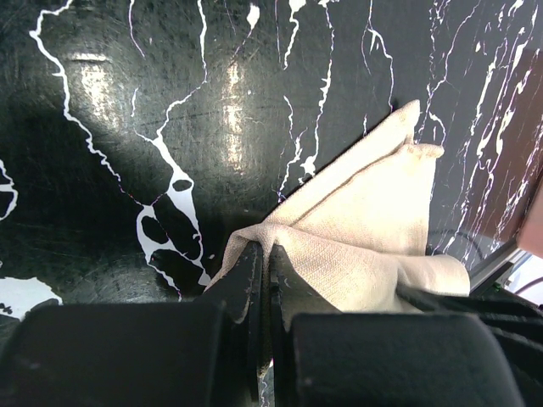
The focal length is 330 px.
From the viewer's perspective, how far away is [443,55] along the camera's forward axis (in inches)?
7.97

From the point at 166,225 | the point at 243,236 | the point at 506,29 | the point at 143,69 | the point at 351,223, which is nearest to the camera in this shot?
the point at 143,69

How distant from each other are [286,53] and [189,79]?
43 millimetres

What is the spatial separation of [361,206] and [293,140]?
0.231 ft

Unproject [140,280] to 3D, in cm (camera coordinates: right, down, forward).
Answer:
(-5.1, 2.8, 12.7)

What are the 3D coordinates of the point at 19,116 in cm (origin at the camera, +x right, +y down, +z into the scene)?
(-6.7, -2.4, 8.6)

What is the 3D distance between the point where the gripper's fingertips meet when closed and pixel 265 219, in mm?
16

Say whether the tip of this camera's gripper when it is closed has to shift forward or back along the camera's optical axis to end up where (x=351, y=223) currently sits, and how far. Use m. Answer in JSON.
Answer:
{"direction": "forward", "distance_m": 0.044}

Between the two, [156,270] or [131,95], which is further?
[156,270]

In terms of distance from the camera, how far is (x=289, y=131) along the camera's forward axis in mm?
147

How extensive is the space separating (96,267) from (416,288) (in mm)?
178

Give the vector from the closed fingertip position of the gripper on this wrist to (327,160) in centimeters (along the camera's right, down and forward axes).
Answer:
(3.0, -4.3, 2.1)

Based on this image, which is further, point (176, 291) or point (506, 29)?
point (506, 29)

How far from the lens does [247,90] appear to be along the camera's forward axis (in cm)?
12.6

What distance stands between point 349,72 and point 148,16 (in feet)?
0.31

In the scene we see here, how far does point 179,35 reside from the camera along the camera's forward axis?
0.10 meters

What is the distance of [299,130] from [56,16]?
96mm

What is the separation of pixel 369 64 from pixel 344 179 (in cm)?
5.9

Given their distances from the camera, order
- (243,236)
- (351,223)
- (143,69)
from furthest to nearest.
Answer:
(351,223) → (243,236) → (143,69)

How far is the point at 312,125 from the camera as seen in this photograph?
0.15 m

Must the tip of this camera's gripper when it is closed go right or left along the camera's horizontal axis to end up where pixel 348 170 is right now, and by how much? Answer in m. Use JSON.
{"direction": "right", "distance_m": 0.043}

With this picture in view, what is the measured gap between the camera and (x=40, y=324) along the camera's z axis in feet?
0.11

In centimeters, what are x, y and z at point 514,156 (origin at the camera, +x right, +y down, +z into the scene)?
(27.3, -5.7, 36.9)

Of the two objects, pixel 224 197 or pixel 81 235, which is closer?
pixel 81 235

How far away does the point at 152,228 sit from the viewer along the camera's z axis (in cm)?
12.3

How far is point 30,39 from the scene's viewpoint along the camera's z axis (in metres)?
0.08

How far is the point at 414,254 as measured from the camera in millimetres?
246
